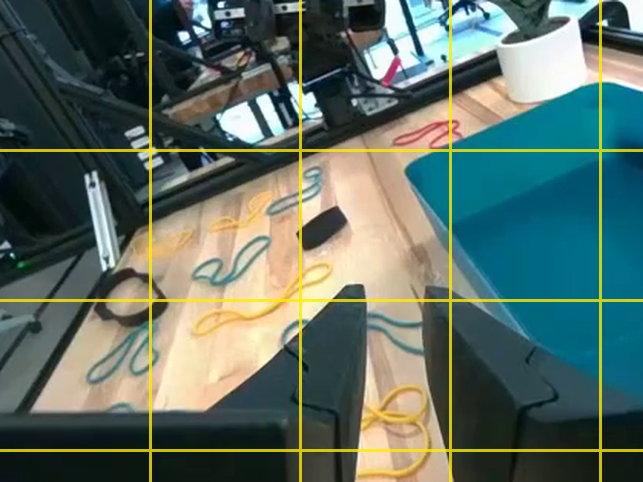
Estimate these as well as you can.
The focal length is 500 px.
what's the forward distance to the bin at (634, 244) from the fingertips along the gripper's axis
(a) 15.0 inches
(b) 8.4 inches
(b) 8.4 inches
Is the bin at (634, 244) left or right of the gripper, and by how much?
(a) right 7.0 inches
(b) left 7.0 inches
(a) right 7.0 inches
